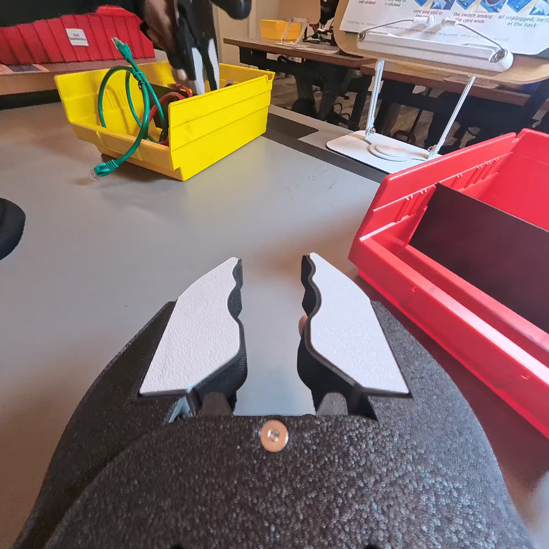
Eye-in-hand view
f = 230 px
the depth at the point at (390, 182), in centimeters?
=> 17.5
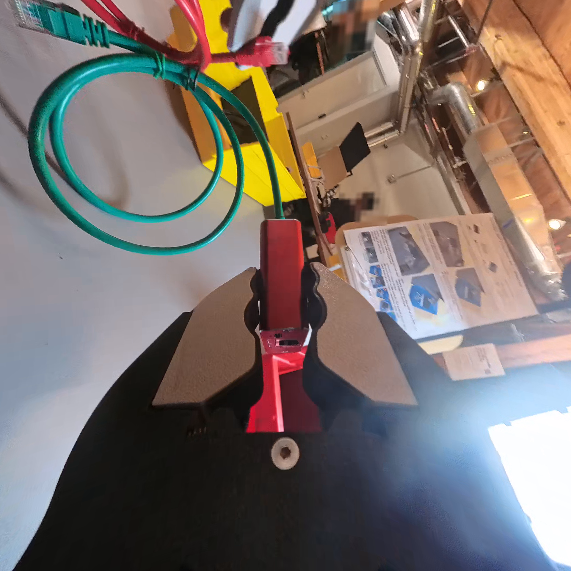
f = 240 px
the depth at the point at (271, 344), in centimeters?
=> 12.6
